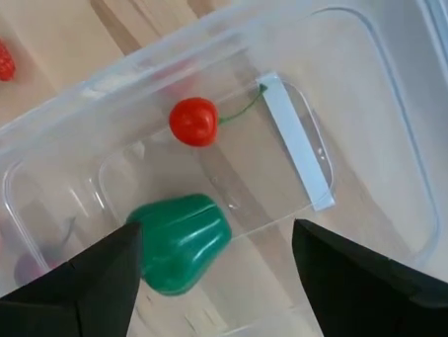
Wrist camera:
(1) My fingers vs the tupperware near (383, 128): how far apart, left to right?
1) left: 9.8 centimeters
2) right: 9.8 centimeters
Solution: 2) right: 9.8 centimeters
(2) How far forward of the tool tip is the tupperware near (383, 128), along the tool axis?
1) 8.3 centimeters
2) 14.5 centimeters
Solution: 1) 8.3 centimeters
